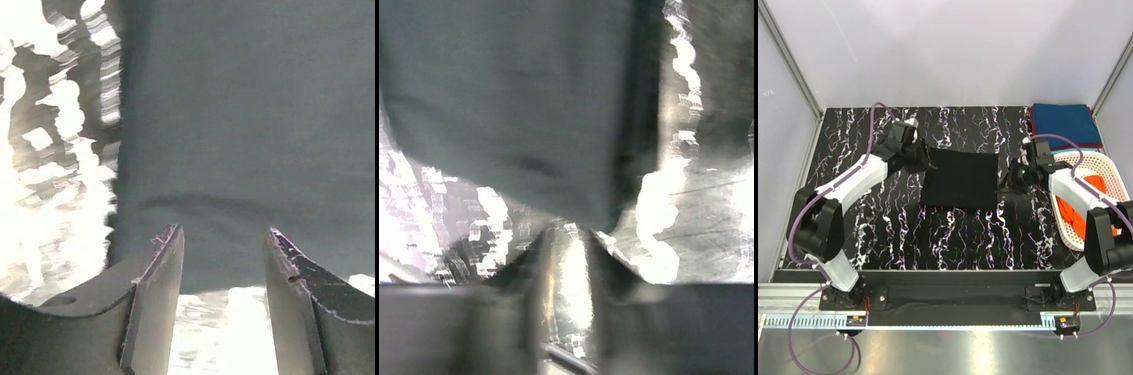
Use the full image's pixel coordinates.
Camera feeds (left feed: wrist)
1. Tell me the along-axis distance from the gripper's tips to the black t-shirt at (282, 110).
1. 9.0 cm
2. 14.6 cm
2
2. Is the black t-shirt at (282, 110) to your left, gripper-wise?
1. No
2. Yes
1
